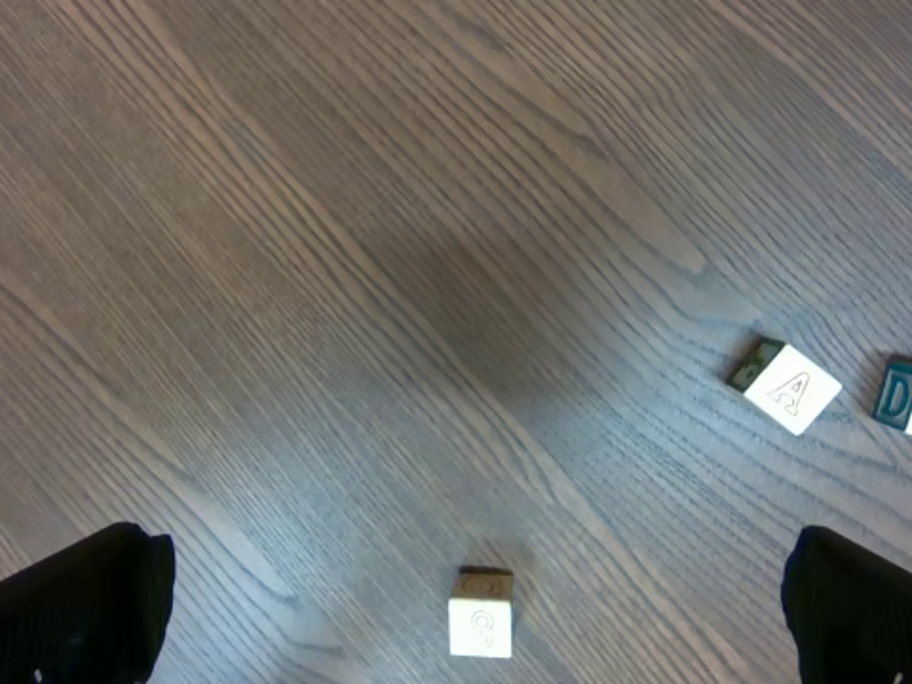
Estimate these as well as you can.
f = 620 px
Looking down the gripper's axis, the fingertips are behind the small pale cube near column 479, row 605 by 14.5 cm.
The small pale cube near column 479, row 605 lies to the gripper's right.
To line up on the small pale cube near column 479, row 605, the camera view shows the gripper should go down.
